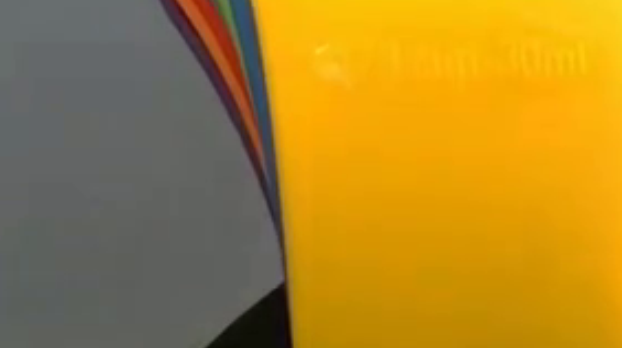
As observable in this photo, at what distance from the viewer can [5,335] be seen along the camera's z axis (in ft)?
0.645

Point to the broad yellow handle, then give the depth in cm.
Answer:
[473, 344], 6.8 cm

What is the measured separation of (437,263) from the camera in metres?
0.069

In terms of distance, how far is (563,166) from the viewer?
67 millimetres

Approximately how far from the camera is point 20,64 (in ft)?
0.707

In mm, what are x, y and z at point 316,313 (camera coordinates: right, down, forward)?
(1, 14, 71)

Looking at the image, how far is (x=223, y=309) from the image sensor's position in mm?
194

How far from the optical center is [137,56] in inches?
8.41

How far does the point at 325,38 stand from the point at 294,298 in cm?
2.6

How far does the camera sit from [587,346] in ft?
0.218

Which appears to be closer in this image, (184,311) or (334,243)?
(334,243)

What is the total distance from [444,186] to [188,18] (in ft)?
0.130

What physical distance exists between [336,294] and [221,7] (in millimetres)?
35

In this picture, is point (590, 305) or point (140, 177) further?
point (140, 177)

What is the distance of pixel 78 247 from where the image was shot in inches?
7.91

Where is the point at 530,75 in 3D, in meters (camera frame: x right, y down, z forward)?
(0.021, -0.009, 0.068)

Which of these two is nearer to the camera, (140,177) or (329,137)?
(329,137)
